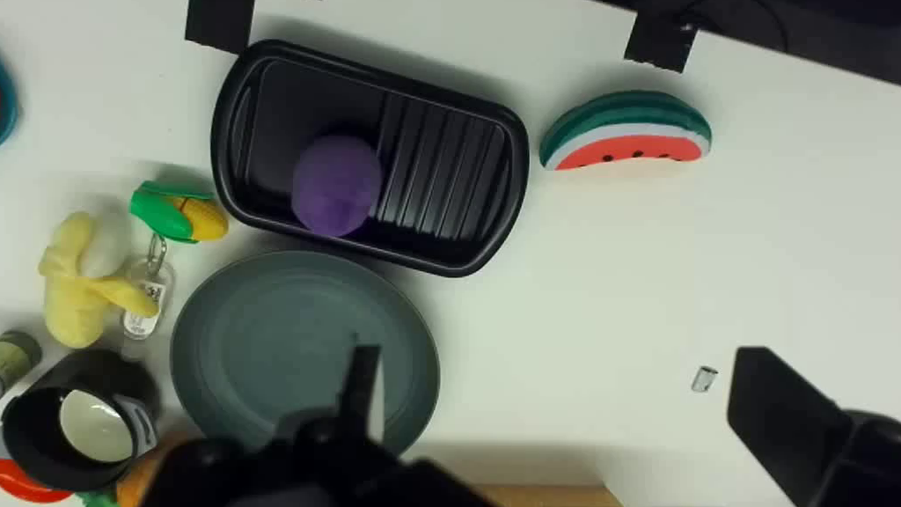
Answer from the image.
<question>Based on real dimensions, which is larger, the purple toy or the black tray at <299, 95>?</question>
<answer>The black tray.</answer>
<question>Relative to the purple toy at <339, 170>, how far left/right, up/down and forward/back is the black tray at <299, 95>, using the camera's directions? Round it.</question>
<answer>Left by 0.04 m / up by 0.07 m / forward by 0.02 m.</answer>
